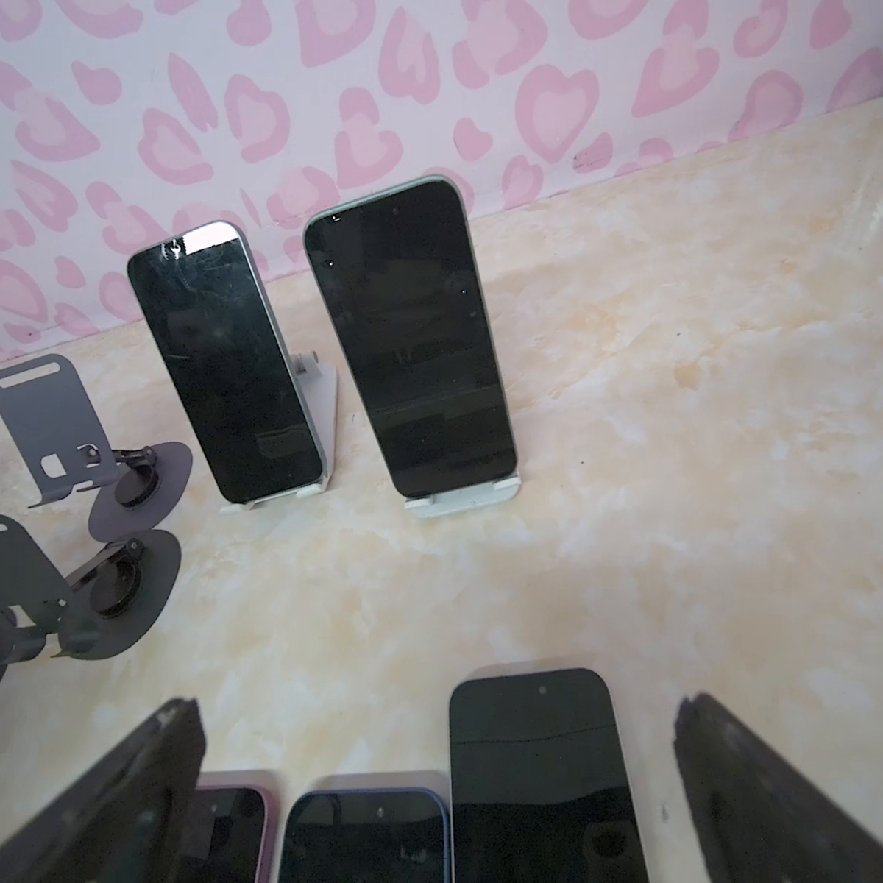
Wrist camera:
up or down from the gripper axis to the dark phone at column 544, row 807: Down.
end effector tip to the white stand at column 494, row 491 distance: 18.7 cm.
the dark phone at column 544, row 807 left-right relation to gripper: Right.
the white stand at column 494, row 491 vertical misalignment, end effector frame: 5.8 cm down.
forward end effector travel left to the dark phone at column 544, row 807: 5.0 cm.
